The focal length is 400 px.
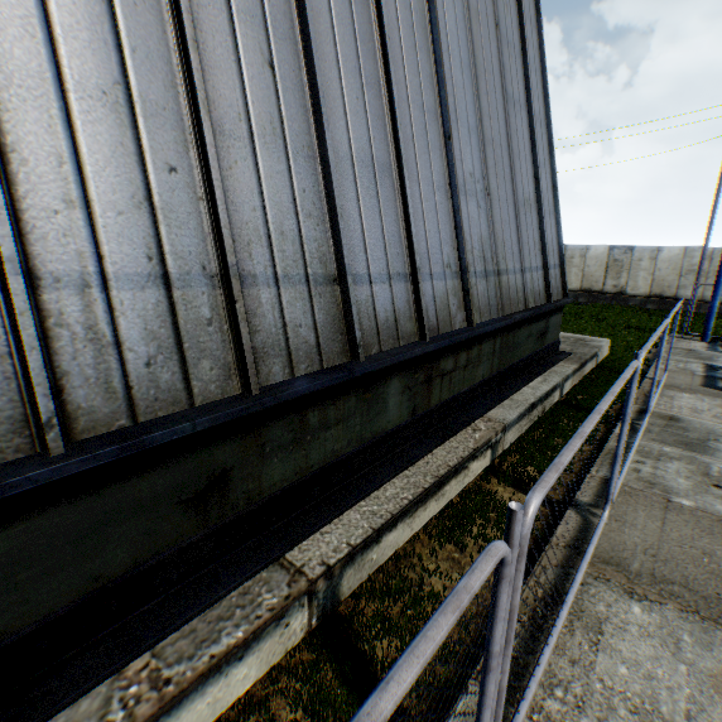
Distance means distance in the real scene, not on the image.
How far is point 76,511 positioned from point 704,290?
2874 cm

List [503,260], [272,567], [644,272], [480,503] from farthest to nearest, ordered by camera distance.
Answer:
[644,272]
[503,260]
[480,503]
[272,567]

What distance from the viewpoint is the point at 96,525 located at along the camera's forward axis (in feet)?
9.40

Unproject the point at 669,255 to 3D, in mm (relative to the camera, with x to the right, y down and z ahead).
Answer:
(17503, -6000, 22621)

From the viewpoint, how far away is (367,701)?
1083 mm

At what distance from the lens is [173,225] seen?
125 inches

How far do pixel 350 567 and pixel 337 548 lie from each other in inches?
9.1

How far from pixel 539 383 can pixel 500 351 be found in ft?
4.72

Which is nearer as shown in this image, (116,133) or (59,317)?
(59,317)

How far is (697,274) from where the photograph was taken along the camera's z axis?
18714 millimetres

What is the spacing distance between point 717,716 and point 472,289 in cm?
557

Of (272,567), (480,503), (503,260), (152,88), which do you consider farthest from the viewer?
(503,260)

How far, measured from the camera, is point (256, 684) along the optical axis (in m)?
3.39

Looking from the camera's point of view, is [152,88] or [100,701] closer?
[100,701]

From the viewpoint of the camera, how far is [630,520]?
205 inches

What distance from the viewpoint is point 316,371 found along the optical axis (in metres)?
4.22

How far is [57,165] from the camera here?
2623 millimetres

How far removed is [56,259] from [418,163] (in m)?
4.81

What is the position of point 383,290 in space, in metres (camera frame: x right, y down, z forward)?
(0.28, -0.90, 5.13)

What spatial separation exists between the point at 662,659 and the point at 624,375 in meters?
2.42

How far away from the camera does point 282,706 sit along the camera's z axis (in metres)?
3.24

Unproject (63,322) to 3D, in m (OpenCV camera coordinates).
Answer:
(-1.94, -0.25, 2.64)
